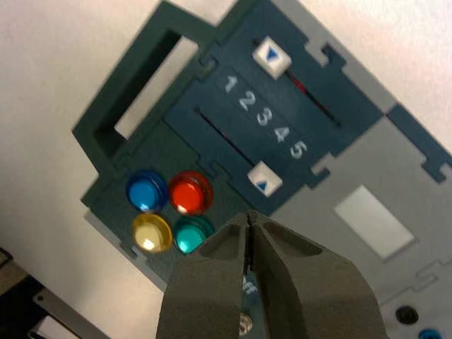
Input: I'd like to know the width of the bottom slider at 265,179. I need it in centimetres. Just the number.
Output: 2
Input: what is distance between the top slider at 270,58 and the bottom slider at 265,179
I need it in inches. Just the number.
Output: 3
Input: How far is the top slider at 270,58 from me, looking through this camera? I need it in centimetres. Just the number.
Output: 17
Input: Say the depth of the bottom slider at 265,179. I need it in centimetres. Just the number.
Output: 19
